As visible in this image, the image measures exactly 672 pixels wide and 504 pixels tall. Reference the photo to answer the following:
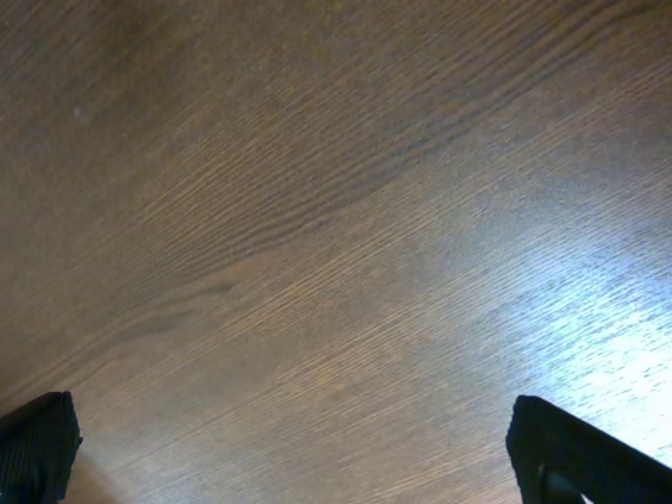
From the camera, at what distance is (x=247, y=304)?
29.2cm

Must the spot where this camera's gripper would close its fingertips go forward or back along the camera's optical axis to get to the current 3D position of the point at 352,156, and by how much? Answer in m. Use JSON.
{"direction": "forward", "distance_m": 0.169}

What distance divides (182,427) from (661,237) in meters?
0.325

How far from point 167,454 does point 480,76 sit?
0.327m

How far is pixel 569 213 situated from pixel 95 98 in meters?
0.283

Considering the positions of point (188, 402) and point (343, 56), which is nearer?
point (343, 56)

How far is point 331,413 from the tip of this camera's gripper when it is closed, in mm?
230

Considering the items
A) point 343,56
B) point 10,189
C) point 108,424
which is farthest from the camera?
point 108,424

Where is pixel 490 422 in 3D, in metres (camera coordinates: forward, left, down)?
(0.307, -0.100, 0.111)

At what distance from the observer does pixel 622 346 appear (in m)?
0.289

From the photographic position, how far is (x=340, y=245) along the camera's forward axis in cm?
27.8

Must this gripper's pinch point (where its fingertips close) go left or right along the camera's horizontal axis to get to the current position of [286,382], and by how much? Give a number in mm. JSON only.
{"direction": "left", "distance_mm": 24}

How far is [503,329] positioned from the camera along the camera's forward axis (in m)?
0.289

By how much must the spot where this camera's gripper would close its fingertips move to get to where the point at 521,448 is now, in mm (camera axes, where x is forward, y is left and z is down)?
(0, -47, 5)

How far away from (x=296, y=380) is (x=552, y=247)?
0.178 metres

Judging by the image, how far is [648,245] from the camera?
272 millimetres

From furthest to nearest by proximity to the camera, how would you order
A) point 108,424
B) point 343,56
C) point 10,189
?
point 108,424 → point 10,189 → point 343,56

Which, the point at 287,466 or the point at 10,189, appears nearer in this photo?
the point at 10,189

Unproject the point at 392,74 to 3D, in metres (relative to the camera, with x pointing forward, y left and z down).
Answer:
(0.250, -0.030, -0.096)

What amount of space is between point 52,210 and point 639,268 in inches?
14.11

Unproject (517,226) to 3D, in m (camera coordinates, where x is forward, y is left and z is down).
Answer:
(0.271, -0.103, -0.015)

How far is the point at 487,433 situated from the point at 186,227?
0.237 m

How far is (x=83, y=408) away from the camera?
1.049ft

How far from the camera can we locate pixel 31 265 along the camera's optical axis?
290mm

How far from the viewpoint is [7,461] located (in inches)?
2.68

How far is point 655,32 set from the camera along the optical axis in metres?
0.242
